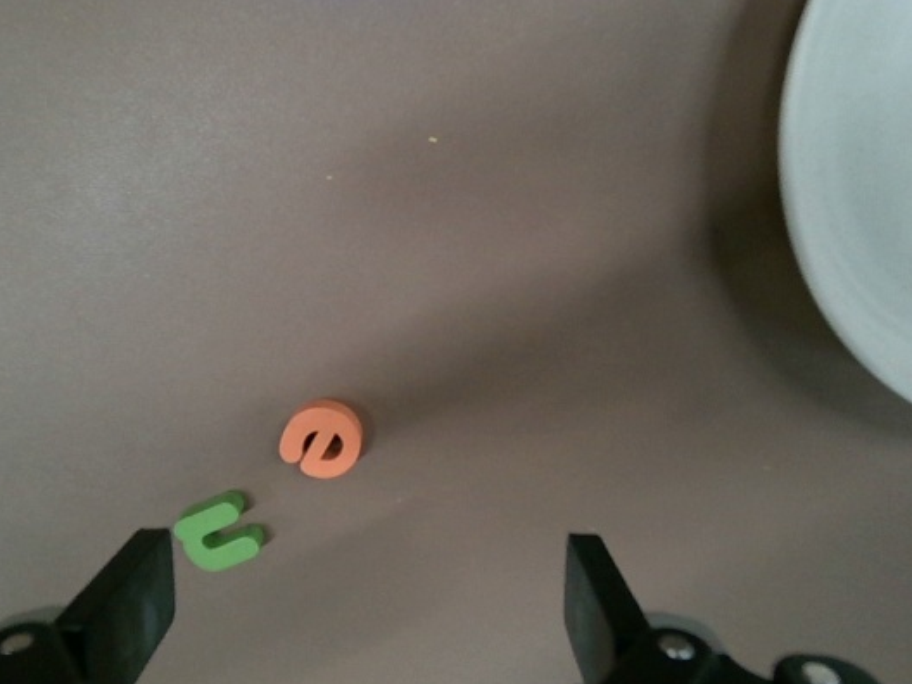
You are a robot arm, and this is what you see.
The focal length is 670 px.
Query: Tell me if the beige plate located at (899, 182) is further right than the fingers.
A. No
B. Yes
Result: B
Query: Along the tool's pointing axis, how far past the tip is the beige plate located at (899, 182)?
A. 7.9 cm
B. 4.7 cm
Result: B
